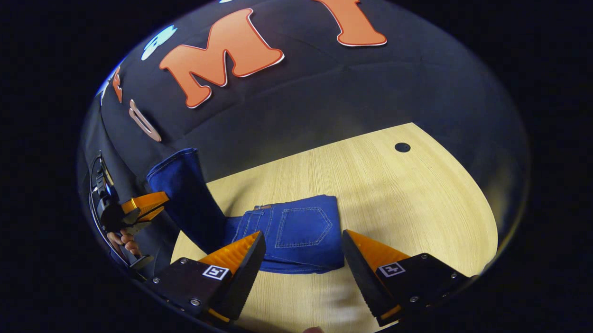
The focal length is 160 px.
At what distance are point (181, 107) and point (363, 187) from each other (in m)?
0.65

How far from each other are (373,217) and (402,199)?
0.09 metres

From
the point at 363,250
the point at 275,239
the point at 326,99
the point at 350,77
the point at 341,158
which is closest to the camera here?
the point at 363,250

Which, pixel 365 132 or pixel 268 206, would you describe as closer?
pixel 268 206

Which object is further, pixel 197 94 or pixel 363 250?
pixel 197 94

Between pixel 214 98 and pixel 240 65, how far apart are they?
146 mm

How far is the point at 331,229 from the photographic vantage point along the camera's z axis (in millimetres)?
280

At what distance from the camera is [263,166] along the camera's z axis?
2.183ft

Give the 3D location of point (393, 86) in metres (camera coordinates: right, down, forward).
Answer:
(0.322, -0.306, 0.361)

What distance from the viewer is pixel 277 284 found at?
232 mm

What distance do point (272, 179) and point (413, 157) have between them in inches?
19.14

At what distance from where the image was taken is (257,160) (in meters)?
0.64

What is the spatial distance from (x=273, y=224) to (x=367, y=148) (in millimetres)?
400

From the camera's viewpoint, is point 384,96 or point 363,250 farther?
point 384,96

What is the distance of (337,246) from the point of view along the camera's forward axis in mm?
244

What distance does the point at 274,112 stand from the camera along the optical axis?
449 millimetres

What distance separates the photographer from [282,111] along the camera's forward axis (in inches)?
17.61

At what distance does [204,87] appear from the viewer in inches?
13.43

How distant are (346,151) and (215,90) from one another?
49.1cm

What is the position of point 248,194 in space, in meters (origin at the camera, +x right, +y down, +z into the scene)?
(-0.177, 0.118, 0.532)

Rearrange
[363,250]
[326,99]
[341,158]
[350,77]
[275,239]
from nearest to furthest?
[363,250]
[275,239]
[350,77]
[326,99]
[341,158]

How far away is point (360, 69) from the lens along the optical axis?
0.33m

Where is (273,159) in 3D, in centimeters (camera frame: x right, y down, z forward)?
(-9.6, -3.5, 64.2)
